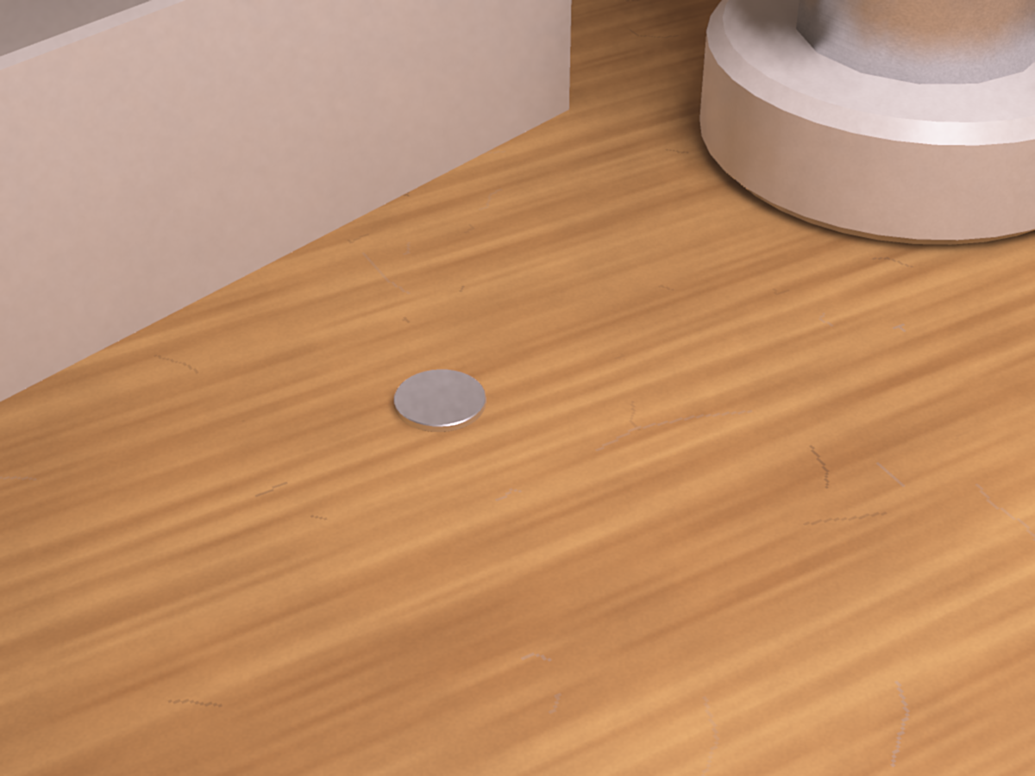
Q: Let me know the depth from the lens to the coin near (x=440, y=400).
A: about 13.8 inches
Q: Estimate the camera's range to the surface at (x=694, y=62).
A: about 19.1 inches
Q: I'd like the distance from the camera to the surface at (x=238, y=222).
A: about 15.1 inches
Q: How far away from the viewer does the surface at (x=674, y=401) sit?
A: about 13.9 inches
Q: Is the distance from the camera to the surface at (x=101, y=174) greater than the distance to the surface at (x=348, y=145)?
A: no
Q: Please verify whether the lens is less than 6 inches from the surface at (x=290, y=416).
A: no
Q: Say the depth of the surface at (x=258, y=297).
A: about 15.2 inches
